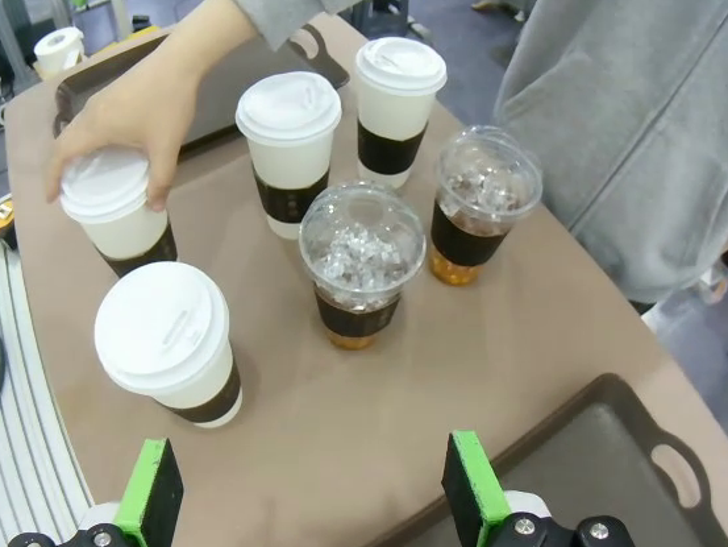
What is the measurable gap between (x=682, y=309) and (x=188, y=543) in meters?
1.889

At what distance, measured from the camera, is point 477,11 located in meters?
2.588

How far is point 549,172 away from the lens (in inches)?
22.34

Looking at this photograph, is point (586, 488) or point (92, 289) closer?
point (586, 488)

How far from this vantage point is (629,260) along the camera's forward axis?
529 mm

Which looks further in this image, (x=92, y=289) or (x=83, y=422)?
(x=92, y=289)

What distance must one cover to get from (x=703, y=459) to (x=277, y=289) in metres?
0.507

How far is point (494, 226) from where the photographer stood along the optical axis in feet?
1.264

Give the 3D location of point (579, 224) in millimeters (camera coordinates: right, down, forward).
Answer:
(271, -64, 559)

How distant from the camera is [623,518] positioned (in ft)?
1.217

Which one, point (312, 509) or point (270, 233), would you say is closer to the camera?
point (312, 509)

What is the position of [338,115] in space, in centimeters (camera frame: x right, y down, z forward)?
(-2.1, -13.4, 38.9)

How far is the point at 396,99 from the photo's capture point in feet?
1.403

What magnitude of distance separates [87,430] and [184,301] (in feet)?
0.746

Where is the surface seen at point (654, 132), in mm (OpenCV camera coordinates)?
(300, -150, 417)

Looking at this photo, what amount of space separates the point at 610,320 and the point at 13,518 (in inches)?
30.56

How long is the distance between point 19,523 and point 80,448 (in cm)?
23.9

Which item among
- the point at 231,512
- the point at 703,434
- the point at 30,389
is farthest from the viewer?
the point at 30,389

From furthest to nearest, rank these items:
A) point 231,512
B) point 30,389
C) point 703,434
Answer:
point 30,389, point 703,434, point 231,512

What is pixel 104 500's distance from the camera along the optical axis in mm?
351

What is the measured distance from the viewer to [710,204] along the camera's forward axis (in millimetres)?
412

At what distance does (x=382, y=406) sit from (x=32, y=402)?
1.563ft

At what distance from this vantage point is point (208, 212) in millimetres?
521
